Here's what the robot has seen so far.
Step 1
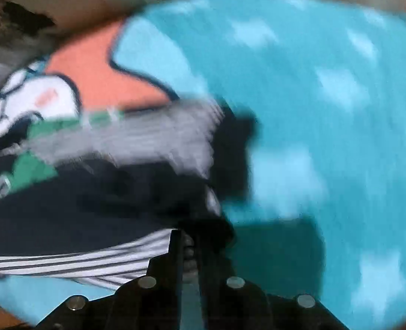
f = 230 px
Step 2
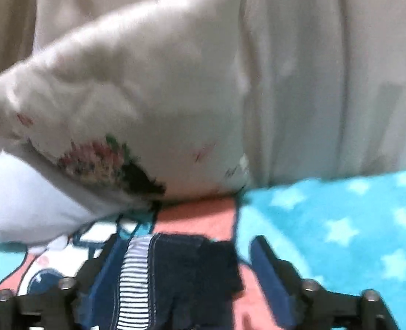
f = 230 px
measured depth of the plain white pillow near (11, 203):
27.3 centimeters.
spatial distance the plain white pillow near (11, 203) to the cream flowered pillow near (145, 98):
29.2 centimeters.
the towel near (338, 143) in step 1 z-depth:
14.6 centimeters.
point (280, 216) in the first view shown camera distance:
13.4 centimeters.
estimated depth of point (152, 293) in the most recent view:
22.2 centimeters.
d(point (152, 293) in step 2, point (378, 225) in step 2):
34.6 centimeters.
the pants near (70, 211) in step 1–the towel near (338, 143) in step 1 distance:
19.6 centimeters.
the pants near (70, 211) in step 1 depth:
13.6 centimeters.
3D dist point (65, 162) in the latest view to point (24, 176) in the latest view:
9.3 centimeters.
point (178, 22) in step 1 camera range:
22.8 centimeters.
